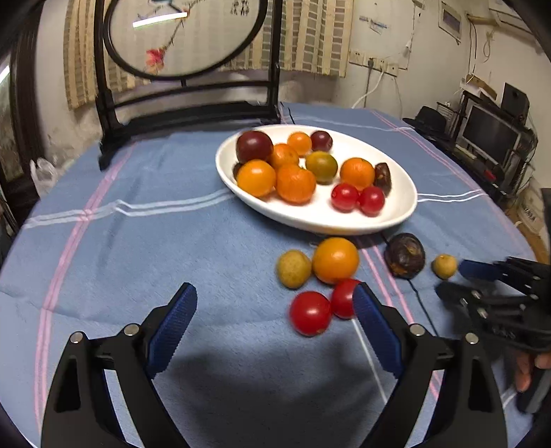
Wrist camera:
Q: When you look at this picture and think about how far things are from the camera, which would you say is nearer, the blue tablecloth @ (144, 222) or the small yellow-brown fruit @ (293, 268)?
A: the small yellow-brown fruit
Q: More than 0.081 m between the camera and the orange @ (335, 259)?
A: yes
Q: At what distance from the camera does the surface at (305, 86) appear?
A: 95.2 cm
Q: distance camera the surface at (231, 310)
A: 14.6 cm
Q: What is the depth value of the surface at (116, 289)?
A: 14.3 cm
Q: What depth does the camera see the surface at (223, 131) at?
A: 40.0 cm
